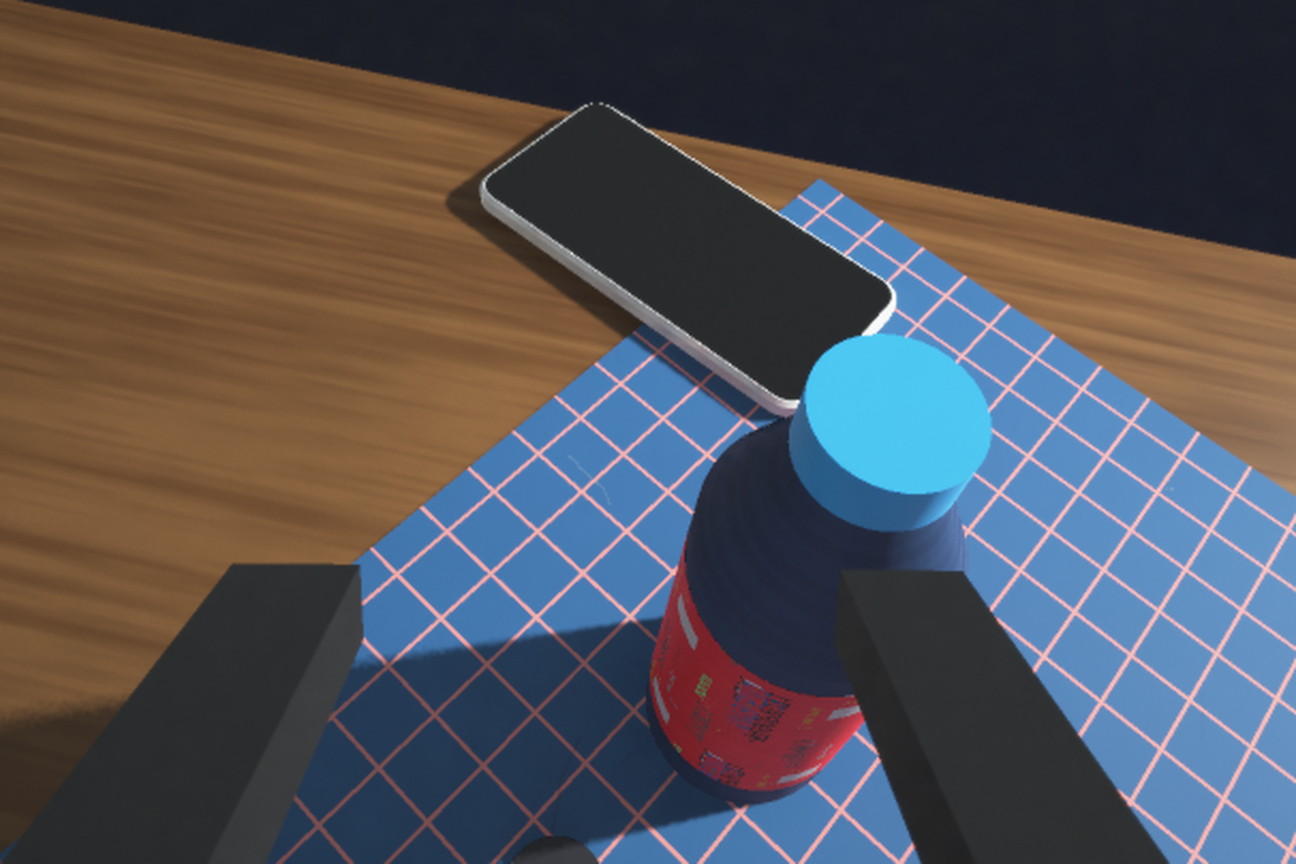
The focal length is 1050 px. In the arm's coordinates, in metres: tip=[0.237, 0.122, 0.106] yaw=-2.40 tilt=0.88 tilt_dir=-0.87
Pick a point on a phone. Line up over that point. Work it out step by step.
Phone: at (687, 253)
Where the gripper would land if lowered straight down: below the picture
Offset right in the picture ≈ 0.036 m
Offset up in the picture ≈ 0.196 m
Picture right, in the arm's axes = (cos(yaw), sin(yaw)) = (cos(-2.40), sin(-2.40)) = (-0.737, -0.675)
Picture up, in the arm's axes = (-sin(yaw), cos(yaw)) = (0.675, -0.737)
Move = offset right · picture right + offset up · picture up = 0.036 · (-0.737, -0.675) + 0.196 · (0.675, -0.737) = (0.106, -0.169) m
New position = tip + move = (0.237, 0.122) + (0.106, -0.169) = (0.343, -0.047) m
Distance to move = √(0.106² + (-0.169)²) = 0.199 m
Already lined up (within 0.02 m)? 0.199 ≥ 0.02, so no
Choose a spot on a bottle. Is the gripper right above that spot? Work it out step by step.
Bottle: at (785, 548)
Where the gripper would land if lowered straight down: below the picture
Offset right in the picture ≈ 0.033 m
Offset up in the picture ≈ 0.032 m
Picture right, in the arm's axes = (cos(yaw), sin(yaw)) = (cos(-2.40), sin(-2.40)) = (-0.737, -0.675)
Picture up, in the arm's axes = (-sin(yaw), cos(yaw)) = (0.675, -0.737)
Move = offset right · picture right + offset up · picture up = 0.033 · (-0.737, -0.675) + 0.032 · (0.675, -0.737) = (-0.003, -0.046) m
New position = tip + move = (0.237, 0.122) + (-0.003, -0.046) = (0.234, 0.076) m
Distance to move = √((-0.003)² + (-0.046)²) = 0.046 m
Lined up (within 0.02 m)? 0.046 ≥ 0.02, so no
